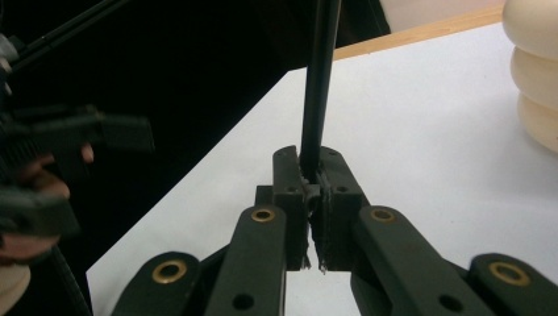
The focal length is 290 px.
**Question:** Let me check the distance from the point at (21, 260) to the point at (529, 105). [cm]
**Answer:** 37.4 cm.

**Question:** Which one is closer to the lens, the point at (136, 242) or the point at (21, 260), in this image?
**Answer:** The point at (21, 260).

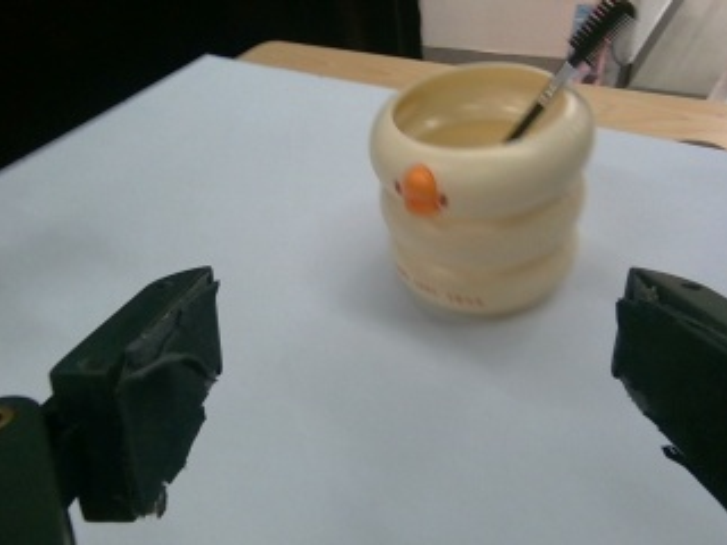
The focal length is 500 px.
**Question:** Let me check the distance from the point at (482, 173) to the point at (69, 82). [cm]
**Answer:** 123.9 cm.

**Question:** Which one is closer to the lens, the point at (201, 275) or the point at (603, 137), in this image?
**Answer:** The point at (201, 275).

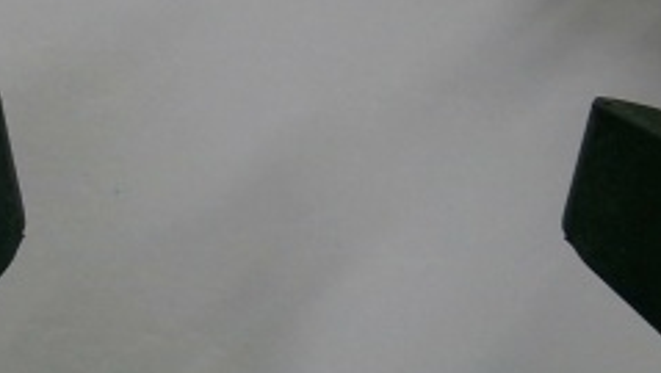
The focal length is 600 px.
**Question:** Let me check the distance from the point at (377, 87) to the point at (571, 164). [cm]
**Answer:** 7.6 cm.

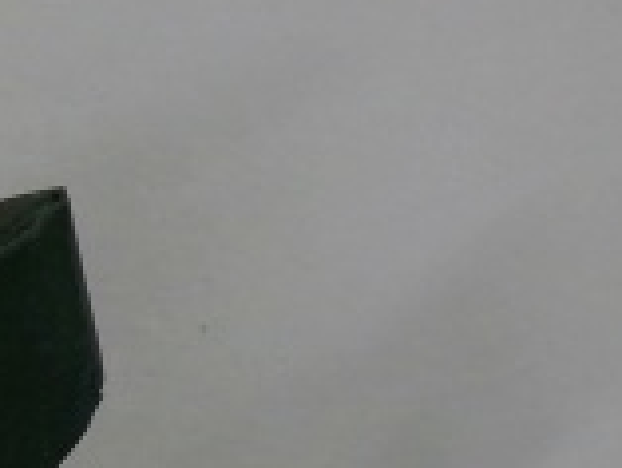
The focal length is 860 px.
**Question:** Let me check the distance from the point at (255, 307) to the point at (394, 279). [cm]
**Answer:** 3.1 cm.

